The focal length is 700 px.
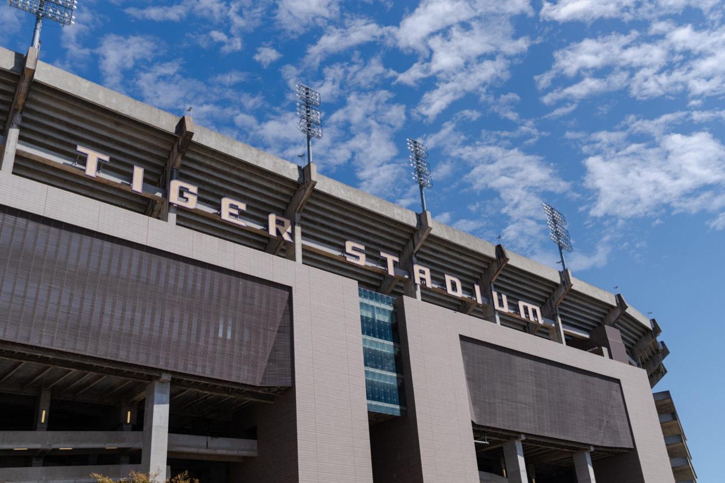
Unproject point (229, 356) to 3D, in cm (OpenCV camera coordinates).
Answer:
(-955, 829, 5053)

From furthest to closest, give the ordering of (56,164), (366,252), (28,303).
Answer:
(366,252)
(56,164)
(28,303)

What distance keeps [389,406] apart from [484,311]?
23010mm

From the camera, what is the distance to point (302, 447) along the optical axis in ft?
164

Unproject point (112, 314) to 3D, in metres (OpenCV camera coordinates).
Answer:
(-16.17, 4.70, 45.41)

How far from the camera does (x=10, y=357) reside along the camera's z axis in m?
42.5

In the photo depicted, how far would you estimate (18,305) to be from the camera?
136 ft

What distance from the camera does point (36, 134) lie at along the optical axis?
50500 mm

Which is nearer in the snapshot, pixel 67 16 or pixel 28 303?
pixel 28 303

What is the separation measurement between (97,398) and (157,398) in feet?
30.4

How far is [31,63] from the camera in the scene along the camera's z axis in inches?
1864

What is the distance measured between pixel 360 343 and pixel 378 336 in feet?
12.1

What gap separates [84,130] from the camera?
51.7 m

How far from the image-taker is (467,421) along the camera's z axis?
6281 cm

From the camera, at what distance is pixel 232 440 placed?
5331 cm

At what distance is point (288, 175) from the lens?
6056cm

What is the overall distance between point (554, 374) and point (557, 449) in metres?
8.70

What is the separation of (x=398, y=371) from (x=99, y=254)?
27752 mm

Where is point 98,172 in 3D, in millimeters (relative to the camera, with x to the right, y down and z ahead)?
(-19501, -5118, 51969)

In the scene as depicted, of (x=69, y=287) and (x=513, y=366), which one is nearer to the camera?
(x=69, y=287)

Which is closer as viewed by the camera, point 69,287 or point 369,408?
point 69,287

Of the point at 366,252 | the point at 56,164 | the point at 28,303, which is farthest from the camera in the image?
the point at 366,252

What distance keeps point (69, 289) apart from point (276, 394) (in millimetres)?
17323
